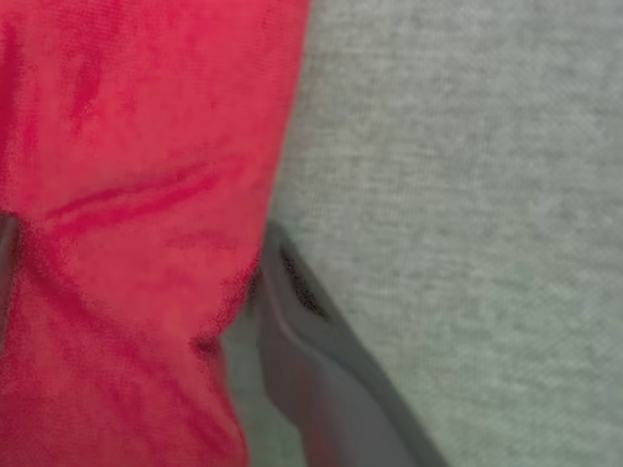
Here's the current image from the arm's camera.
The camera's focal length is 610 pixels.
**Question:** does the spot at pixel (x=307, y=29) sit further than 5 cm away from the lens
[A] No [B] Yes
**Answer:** B

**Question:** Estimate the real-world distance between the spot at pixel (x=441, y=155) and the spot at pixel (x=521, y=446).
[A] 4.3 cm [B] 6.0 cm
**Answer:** A

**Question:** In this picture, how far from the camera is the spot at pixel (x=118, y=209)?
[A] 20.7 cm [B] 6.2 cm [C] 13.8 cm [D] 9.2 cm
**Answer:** D

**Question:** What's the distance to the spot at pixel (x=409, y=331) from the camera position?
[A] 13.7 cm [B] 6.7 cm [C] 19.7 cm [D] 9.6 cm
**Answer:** D

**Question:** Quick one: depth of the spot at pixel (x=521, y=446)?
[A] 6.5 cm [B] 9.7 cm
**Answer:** B

